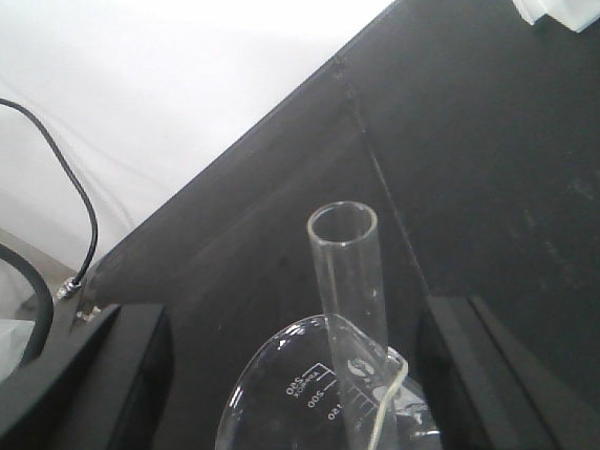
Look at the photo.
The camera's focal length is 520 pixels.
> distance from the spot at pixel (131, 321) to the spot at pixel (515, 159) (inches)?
11.5 inches
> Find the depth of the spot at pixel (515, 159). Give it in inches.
13.1 inches
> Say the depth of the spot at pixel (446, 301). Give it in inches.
4.1 inches
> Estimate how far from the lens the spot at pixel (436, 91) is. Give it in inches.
17.3 inches
